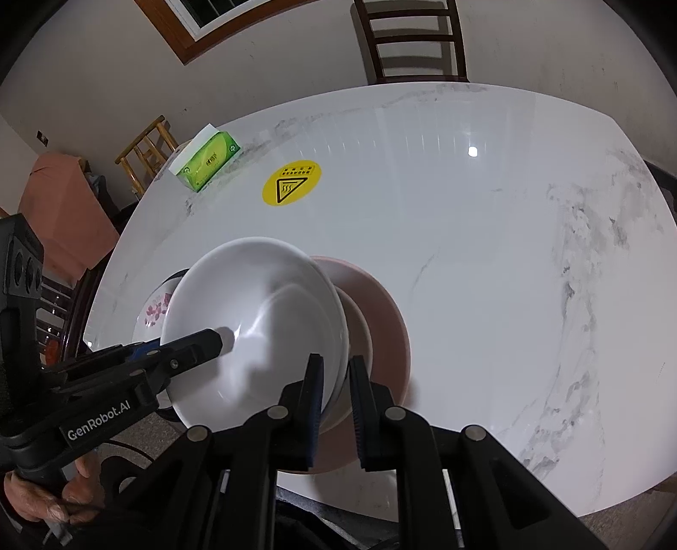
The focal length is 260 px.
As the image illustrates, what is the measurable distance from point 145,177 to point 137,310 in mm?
1696

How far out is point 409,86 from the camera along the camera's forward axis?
1.417ft

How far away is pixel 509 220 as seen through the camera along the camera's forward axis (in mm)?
241

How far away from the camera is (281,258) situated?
139mm

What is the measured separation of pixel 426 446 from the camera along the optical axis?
57 millimetres

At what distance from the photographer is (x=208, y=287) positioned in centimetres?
14.8

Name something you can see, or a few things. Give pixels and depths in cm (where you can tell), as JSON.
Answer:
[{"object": "dark wooden chair", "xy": [415, 40]}, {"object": "pink dish", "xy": [381, 330], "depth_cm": 15.4}, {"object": "white bowl", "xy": [261, 313], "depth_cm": 17.0}]

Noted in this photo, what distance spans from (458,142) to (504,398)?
13.01 inches

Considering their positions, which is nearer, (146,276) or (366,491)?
(366,491)

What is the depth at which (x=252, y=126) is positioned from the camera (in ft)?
1.783

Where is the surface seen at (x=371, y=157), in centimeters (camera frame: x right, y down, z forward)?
(4.7, -16.9, 34.7)

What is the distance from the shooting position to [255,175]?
41.9 centimetres

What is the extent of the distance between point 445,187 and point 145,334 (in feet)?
1.470

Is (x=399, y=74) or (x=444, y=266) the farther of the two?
(x=399, y=74)

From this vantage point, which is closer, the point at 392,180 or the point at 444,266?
the point at 444,266

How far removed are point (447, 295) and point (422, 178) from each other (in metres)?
0.159

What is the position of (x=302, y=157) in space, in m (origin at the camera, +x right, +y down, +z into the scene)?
(-0.059, -0.194, 0.399)

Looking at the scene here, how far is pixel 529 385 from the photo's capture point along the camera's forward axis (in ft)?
0.548
